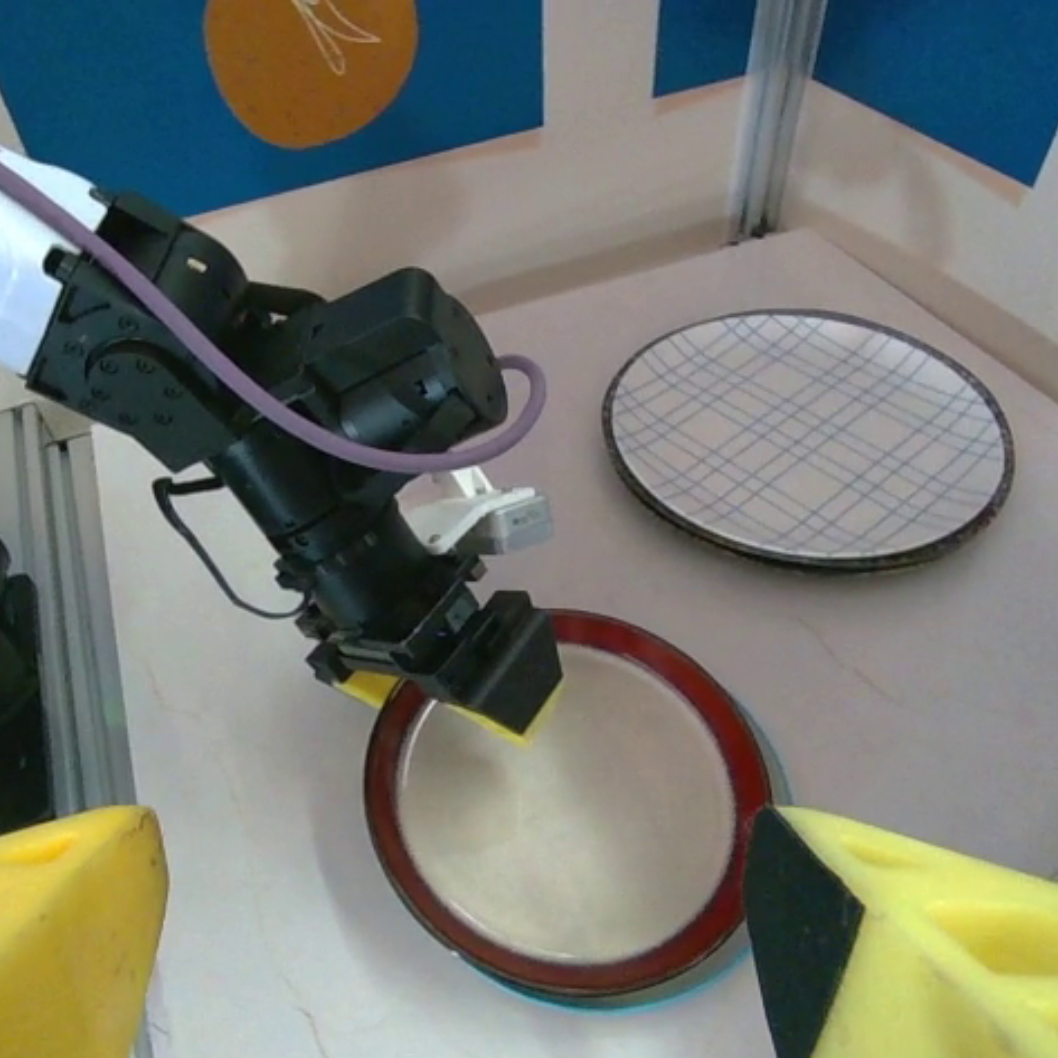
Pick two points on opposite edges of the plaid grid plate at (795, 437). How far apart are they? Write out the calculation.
Physical span: about 26.6 cm
Edge pixels: (605, 401), (1012, 475)
Span in the image = sqrt((1012 - 605)^2 + (475 - 401)^2) = 414 px
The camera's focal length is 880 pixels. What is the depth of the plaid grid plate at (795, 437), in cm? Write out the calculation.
Depth = focal length * physical span / span in the image = 880 * 26.6 / 414 = 56.5 cm
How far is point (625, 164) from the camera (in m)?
0.822
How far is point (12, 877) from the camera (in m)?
0.074
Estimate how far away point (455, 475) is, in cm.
45.0
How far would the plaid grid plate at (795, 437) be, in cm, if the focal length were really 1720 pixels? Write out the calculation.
Depth = focal length * physical span / span in the image = 1720 * 26.6 / 414 = 110.5 cm
